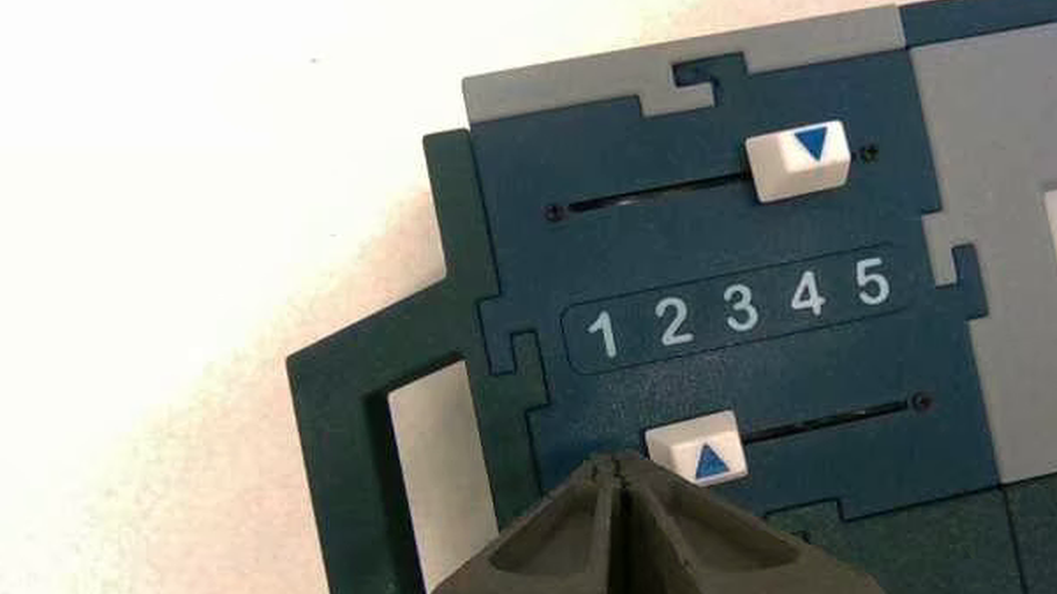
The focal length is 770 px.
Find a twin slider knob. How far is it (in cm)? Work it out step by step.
Pixel: (795, 159)
Edge pixels: (750, 172), (850, 150)
Size in pixels = √((850 − 750)² + (172 − 150)²) = 102 px
Actual size ≈ 2.0 cm
Depth = focal length × actual size / size in pixels = 770 × 2.0 / 102 = 15.1 cm
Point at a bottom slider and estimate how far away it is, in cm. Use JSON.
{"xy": [696, 455], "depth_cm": 14.9}
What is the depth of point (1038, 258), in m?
0.170
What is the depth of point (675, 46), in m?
0.167
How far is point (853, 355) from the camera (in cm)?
16.6
